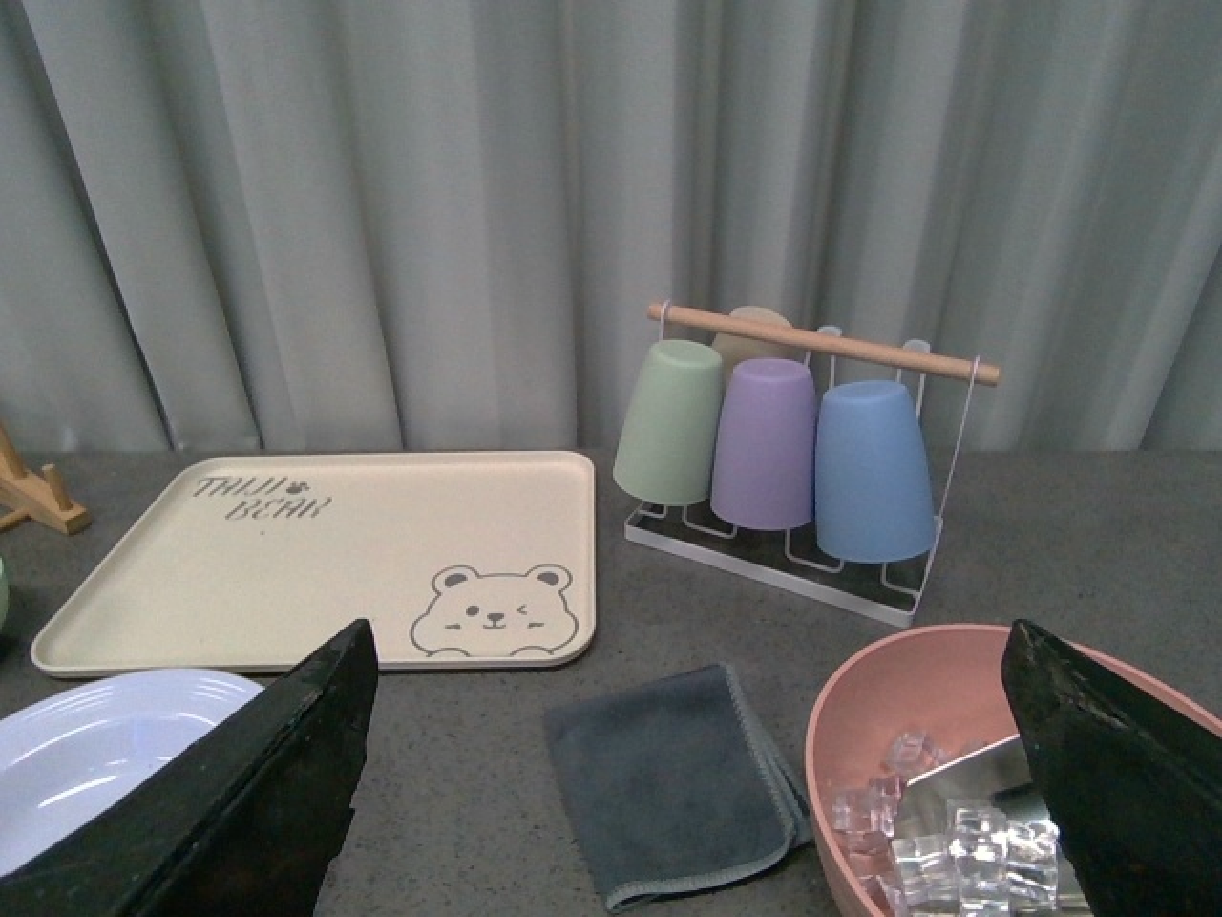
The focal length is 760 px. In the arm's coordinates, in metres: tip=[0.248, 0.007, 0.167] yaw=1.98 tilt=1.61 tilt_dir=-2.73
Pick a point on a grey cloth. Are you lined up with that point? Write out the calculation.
Grey cloth: pixel (669, 780)
Going straight down, the gripper lands: below the picture
Offset right in the picture ≈ 0.016 m
Offset up in the picture ≈ 0.212 m
Picture right, in the arm's axes = (cos(yaw), sin(yaw)) = (cos(1.98), sin(1.98)) = (-0.398, 0.917)
Picture up, in the arm's axes = (-sin(yaw), cos(yaw)) = (-0.917, -0.398)
Move = offset right × picture right + offset up × picture up = 0.016 × (-0.398, 0.917) + 0.212 × (-0.917, -0.398) = (-0.201, -0.070) m
New position = tip + move = (0.248, 0.007) + (-0.201, -0.070) = (0.047, -0.063) m
Length of the move = √((-0.201)² + (-0.070)²) = 0.213 m
Lined up (within 0.02 m)? 0.213 ≥ 0.02, so no
